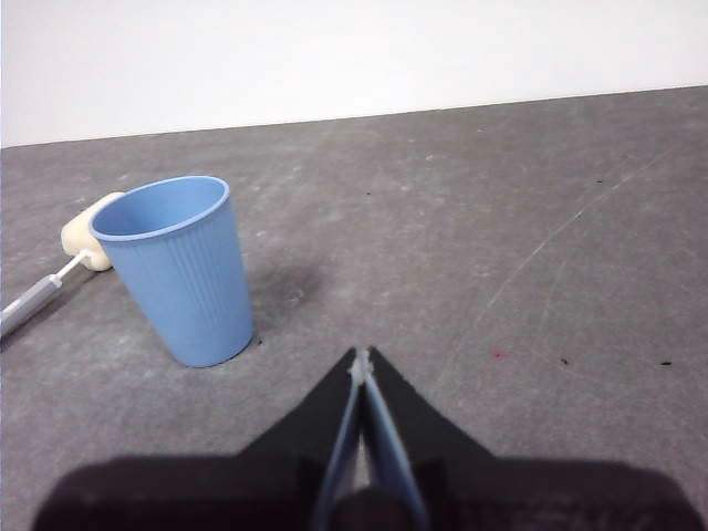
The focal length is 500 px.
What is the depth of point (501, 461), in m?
0.06
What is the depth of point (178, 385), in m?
0.32
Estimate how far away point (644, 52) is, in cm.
64.1
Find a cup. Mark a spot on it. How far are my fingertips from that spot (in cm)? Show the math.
Where the fingertips would meet: at (362, 360), depth ≈ 13.4 cm
Cup: at (168, 237), depth ≈ 24.3 cm
Forward = object depth - fingertip depth = 24.3 - 13.4 = 10.9 cm
Right of the fingertips ≈ -9.4 cm
Down from the fingertips ≈ -3.9 cm
Total distance = √(forward² + right² + down²) = √(10.9² + (-9.4)² + (-3.9)²) = 14.9 cm
